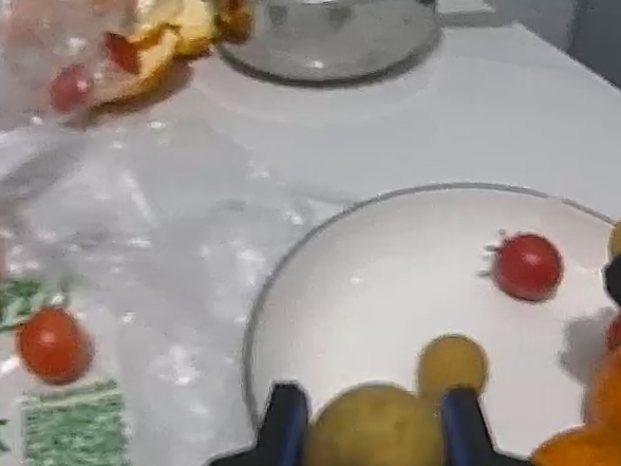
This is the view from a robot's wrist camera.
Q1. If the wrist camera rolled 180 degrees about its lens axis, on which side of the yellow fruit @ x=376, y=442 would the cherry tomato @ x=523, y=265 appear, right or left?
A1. left

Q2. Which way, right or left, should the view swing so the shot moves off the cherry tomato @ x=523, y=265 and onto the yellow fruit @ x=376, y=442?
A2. left

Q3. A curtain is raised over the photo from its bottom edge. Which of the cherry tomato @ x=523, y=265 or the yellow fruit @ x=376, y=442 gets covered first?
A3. the yellow fruit

